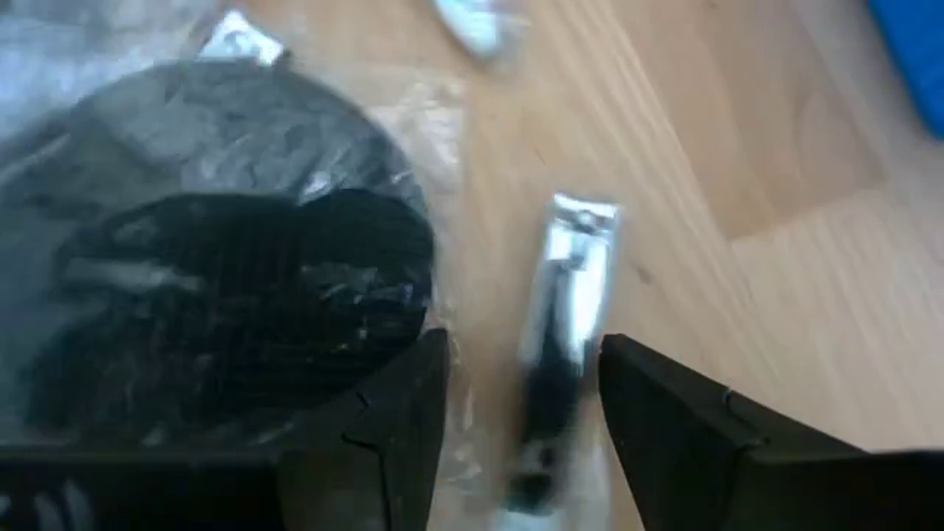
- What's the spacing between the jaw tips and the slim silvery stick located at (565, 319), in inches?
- Approximately 0.5 in.
